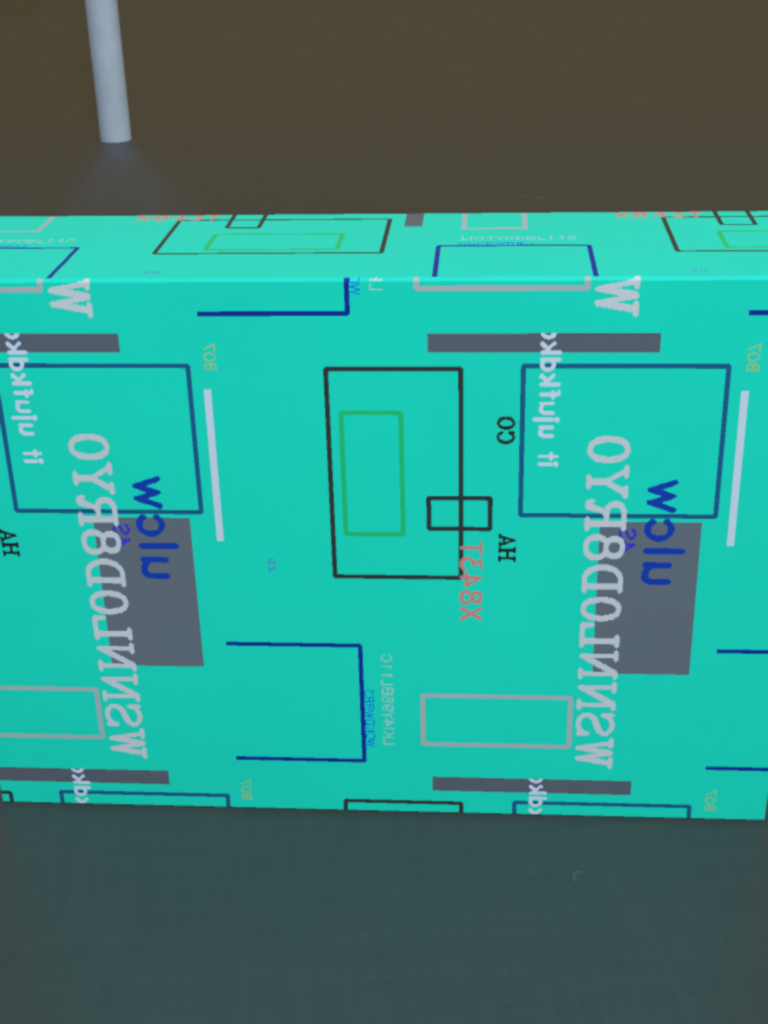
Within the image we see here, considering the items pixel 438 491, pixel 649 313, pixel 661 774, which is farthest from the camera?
pixel 661 774

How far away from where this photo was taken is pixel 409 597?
363 mm

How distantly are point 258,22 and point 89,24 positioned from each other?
84.3 cm

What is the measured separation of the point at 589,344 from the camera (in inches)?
12.96

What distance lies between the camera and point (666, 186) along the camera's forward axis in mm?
1056

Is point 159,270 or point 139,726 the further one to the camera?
point 139,726

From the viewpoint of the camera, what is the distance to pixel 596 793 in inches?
15.23

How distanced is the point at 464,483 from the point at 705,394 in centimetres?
6.2

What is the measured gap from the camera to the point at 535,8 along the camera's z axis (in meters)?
2.075

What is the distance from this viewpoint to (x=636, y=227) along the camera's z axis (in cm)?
36.0

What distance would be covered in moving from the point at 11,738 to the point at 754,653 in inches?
8.10

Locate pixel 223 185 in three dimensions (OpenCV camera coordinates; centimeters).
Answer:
(-12.6, -25.7, 109.5)

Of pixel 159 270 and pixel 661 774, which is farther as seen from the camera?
pixel 661 774

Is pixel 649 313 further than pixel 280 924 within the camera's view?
No

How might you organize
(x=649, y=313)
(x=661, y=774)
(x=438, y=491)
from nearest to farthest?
(x=649, y=313)
(x=438, y=491)
(x=661, y=774)

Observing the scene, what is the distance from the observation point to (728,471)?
0.341m

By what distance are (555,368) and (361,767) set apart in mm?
129

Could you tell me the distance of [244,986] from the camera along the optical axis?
33.7 cm

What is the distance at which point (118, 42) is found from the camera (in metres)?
1.227

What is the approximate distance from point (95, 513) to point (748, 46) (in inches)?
60.15

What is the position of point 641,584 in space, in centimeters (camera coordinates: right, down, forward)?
(6.6, 1.9, 35.7)

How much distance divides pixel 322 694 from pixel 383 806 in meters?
0.041

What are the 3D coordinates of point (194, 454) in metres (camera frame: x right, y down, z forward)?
(-0.048, -0.014, 0.349)
